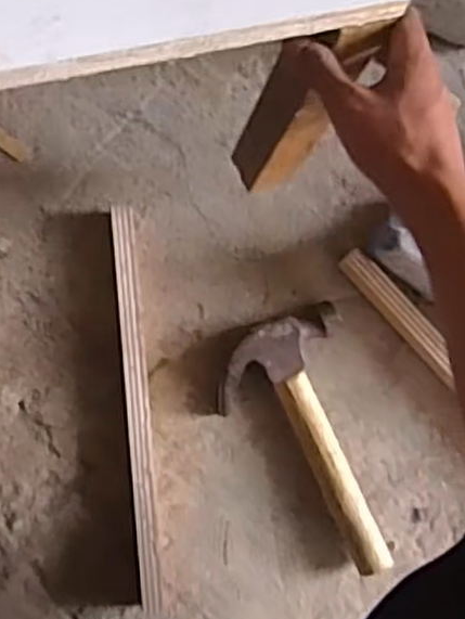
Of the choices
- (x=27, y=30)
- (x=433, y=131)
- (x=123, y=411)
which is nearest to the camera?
(x=27, y=30)

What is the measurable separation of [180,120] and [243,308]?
6.97 inches

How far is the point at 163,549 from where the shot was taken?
68.1 centimetres

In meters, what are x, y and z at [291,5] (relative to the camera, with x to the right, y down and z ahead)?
(0.033, -0.167, 0.427)

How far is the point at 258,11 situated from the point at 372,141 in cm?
9.4

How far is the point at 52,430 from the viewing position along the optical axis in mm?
675

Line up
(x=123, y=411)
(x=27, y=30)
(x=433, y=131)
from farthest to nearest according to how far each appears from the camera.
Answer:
(x=123, y=411) > (x=433, y=131) > (x=27, y=30)

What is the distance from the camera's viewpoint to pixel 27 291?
676 mm

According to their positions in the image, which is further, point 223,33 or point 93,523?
point 93,523

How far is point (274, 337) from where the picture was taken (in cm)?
67.1

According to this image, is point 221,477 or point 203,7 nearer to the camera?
point 203,7

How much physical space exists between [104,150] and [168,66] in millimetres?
97

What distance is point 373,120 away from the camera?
433 millimetres

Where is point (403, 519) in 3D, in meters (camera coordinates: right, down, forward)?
(0.142, 0.175, 0.715)

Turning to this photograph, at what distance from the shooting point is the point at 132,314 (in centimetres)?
66.2

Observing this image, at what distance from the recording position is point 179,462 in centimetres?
68.9

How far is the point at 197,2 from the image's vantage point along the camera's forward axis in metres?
0.414

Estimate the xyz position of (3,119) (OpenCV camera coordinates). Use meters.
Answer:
(-0.204, -0.169, 0.677)

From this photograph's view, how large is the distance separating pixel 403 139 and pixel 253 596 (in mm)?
430

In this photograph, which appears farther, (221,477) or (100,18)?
(221,477)

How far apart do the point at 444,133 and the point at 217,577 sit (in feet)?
1.400

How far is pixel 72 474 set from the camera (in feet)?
2.208

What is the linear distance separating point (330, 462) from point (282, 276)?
16.0 centimetres
